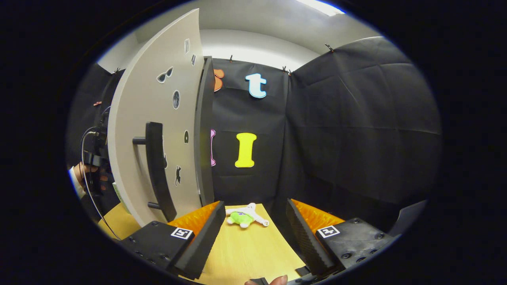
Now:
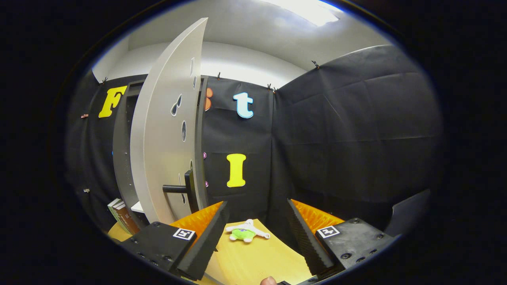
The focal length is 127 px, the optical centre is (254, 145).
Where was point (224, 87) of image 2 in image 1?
[237, 68]
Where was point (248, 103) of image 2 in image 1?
[261, 84]
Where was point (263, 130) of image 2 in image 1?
[276, 111]
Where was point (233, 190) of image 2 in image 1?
[241, 170]
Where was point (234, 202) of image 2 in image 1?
[241, 183]
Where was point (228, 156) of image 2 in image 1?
[238, 135]
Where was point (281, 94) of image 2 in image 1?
[296, 76]
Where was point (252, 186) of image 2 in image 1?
[261, 168]
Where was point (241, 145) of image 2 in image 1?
[252, 125]
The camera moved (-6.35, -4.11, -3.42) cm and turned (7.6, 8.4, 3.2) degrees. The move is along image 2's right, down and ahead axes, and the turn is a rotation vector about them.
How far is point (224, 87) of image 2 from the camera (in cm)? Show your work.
In image 1: (237, 68)
Lens distortion: too large to triangulate
Depth: about 101.2 cm
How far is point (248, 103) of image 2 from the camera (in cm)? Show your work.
In image 1: (261, 84)
Lens distortion: too large to triangulate
Depth: about 110.7 cm
